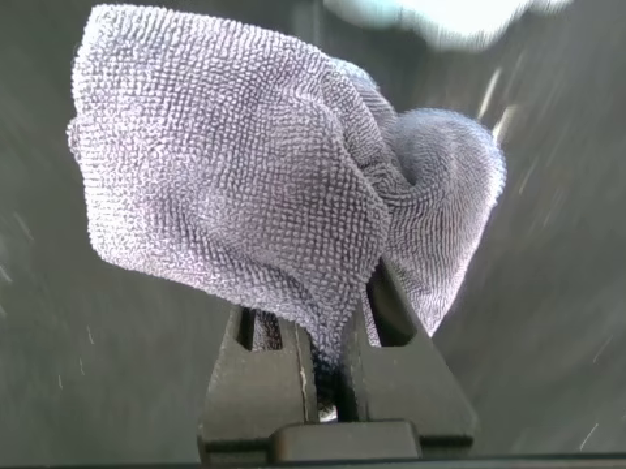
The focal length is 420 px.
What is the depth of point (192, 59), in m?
0.076
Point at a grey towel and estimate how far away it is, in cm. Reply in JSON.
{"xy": [252, 170], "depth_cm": 7.9}
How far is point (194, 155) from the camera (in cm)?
7.8
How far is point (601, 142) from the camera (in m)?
0.223
